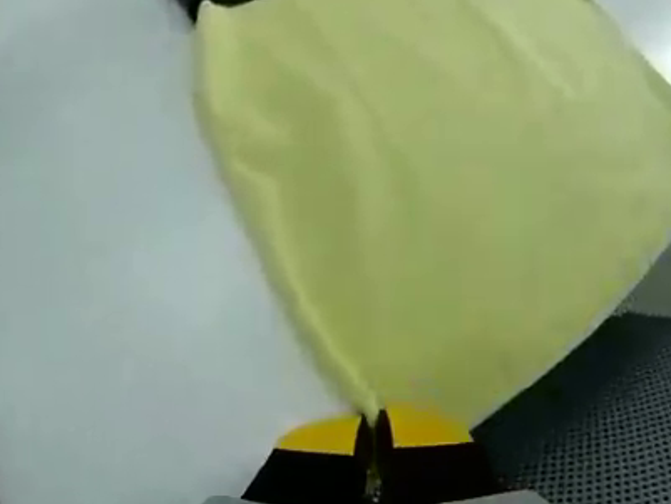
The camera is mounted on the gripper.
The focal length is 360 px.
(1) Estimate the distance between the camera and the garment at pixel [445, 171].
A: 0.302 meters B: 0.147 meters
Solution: B: 0.147 meters
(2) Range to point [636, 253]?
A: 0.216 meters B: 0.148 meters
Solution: B: 0.148 meters
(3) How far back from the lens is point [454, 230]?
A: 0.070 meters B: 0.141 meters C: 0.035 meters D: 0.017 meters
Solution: B: 0.141 meters
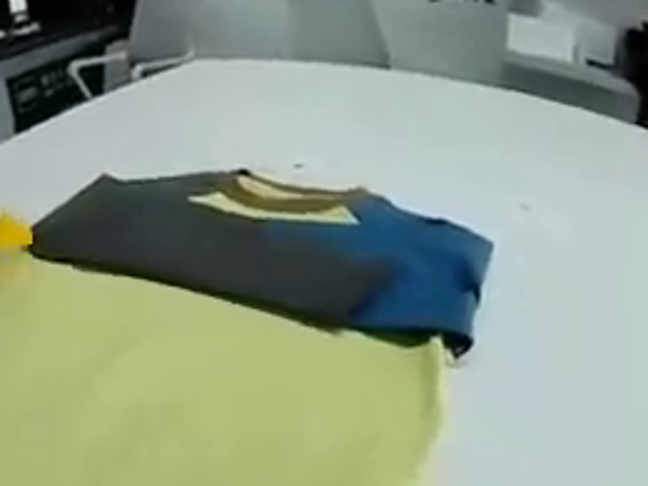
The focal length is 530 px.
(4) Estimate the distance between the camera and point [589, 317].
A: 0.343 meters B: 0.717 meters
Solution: A: 0.343 meters
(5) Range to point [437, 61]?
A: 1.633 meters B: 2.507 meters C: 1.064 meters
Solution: B: 2.507 meters
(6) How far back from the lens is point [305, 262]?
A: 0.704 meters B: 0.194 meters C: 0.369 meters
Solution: C: 0.369 meters
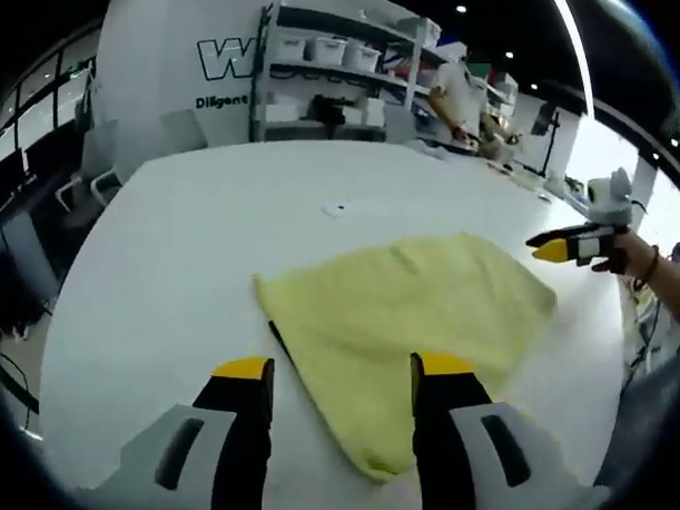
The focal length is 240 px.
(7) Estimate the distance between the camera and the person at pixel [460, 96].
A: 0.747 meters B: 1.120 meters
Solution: B: 1.120 meters
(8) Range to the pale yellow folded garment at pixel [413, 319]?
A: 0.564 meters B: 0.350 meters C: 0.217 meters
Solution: C: 0.217 meters
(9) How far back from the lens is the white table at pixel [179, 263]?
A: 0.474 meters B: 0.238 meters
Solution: B: 0.238 meters
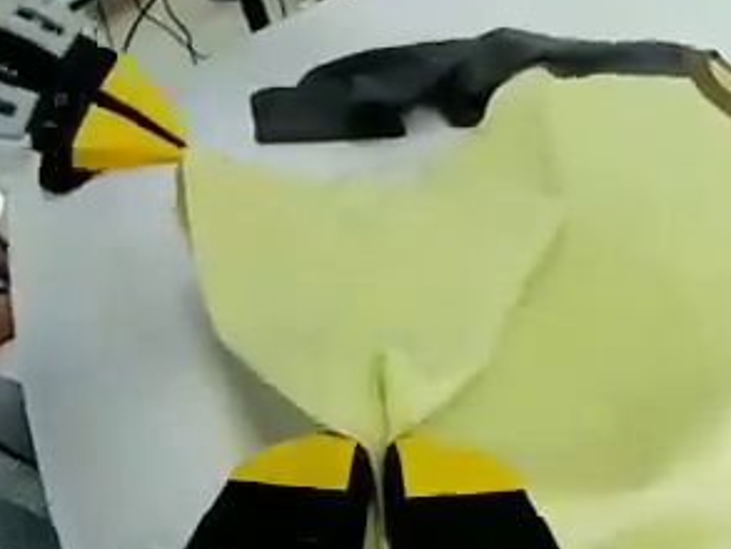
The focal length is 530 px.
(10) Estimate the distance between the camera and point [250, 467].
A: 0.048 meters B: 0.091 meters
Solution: B: 0.091 meters
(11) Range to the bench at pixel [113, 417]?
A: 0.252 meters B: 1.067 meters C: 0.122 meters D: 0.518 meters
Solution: A: 0.252 meters
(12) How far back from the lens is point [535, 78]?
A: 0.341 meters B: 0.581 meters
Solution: A: 0.341 meters
